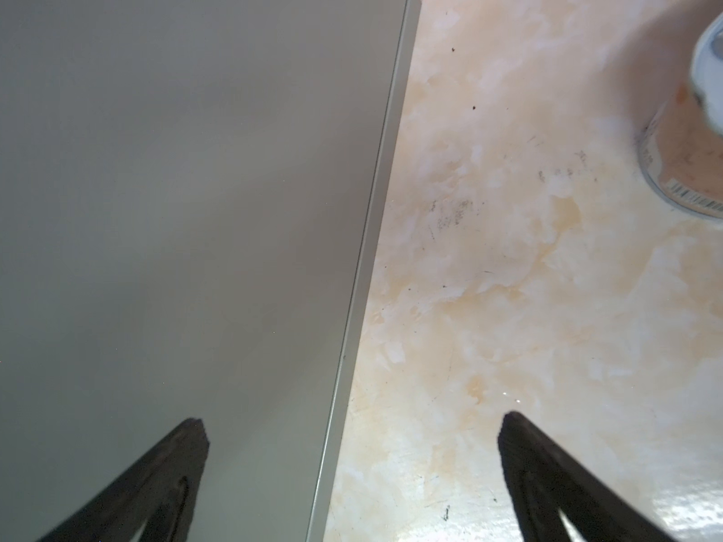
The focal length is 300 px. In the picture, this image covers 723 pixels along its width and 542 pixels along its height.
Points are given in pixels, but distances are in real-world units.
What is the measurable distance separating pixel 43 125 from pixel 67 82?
1.2 centimetres

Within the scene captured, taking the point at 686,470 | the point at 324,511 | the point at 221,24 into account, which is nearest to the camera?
the point at 221,24

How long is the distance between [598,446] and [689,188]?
0.414 feet

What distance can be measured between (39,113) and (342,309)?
0.168 meters

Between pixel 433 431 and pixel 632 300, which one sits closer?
pixel 632 300

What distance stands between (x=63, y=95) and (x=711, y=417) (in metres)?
0.272

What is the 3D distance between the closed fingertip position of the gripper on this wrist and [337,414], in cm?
14.1

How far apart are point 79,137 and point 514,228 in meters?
0.209

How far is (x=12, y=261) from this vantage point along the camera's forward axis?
0.073 m

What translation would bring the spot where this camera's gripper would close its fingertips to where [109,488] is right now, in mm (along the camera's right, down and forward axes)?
(-51, -2, -30)

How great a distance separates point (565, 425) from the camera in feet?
0.569

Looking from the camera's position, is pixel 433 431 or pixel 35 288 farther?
pixel 433 431

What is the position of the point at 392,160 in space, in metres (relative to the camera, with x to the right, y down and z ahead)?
(0.024, -0.083, 0.239)

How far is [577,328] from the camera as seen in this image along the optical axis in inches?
6.89

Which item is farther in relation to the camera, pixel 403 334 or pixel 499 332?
pixel 403 334

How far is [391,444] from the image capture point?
0.217 m

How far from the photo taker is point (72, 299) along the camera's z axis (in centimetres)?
8.4

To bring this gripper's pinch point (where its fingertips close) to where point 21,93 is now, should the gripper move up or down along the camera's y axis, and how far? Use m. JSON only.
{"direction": "up", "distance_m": 0.087}

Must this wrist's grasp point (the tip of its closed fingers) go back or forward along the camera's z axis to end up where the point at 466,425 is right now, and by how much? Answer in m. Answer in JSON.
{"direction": "forward", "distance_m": 0.099}

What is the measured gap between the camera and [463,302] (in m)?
0.204

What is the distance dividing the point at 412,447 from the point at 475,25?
28.5cm

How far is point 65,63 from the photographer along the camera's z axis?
0.244 ft

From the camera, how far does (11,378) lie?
77mm

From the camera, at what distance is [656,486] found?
0.509 feet

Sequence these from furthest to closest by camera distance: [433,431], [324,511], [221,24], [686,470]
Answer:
[324,511] → [433,431] → [686,470] → [221,24]

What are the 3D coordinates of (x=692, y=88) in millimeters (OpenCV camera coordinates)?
(126, -65, 117)

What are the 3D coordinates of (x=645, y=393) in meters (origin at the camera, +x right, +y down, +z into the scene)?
(0.142, 0.057, 0.160)
